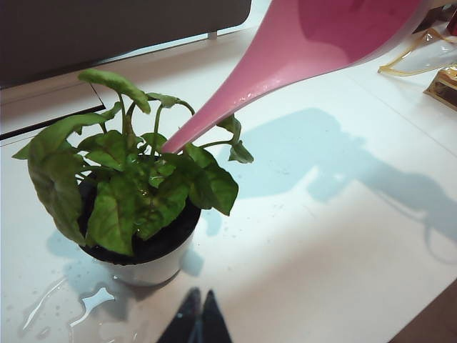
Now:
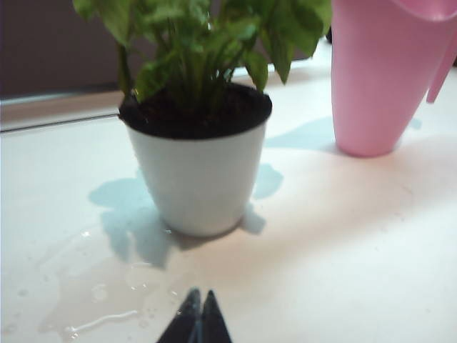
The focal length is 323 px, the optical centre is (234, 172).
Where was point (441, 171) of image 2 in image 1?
[342, 188]
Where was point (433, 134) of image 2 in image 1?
[343, 140]
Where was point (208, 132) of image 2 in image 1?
[153, 252]
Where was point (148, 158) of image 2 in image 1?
[104, 263]
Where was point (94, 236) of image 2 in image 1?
[62, 294]
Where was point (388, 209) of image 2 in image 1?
[296, 235]
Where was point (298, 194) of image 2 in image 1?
[229, 226]
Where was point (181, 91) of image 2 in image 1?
hidden
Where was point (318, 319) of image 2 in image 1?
out of view
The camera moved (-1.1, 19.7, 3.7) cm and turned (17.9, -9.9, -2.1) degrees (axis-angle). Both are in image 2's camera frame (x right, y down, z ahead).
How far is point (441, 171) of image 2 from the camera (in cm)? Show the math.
Match in image 1: (342, 188)
Lens distortion: small
Corrected for the turn = (342, 188) rotated by (-17.9, 9.9, 2.1) degrees = (417, 306)
Disparity in y = 306 - 171 = 135 px
Pixels from centre = 306 - 172 = 134 px
Depth = (focal length * move down - pixels from centre * move ahead) / disparity = (323 * 19.7 - 134 * 3.7) / 135 = (6363.1 - 495.8) / 135 = 5867.3 / 135 = 43.5 cm
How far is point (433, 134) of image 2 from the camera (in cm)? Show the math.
Match in image 1: (343, 140)
Lens distortion: small
Corrected for the turn = (343, 140) rotated by (-17.9, 9.9, 2.1) degrees = (413, 249)
Disparity in y = 249 - 134 = 115 px
Pixels from centre = 249 - 172 = 77 px
Depth = (focal length * move down - pixels from centre * move ahead) / disparity = (323 * 19.7 - 77 * 3.7) / 115 = (6363.1 - 284.9) / 115 = 6078.2 / 115 = 52.9 cm
